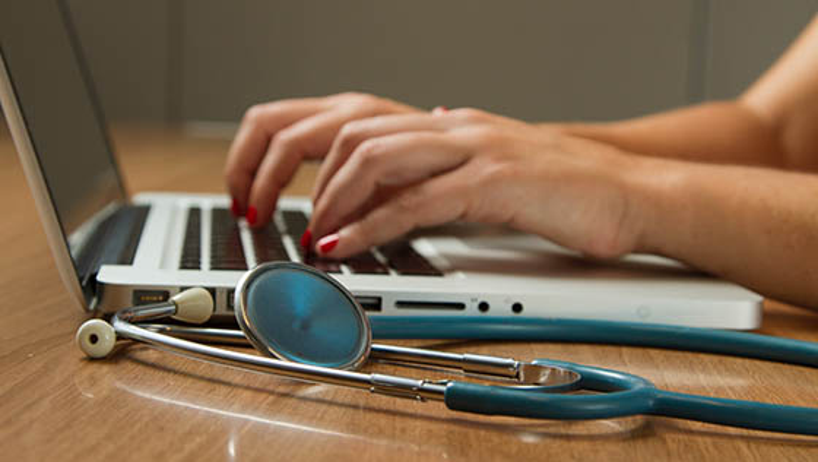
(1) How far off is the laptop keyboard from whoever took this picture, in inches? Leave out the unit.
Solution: 21.5
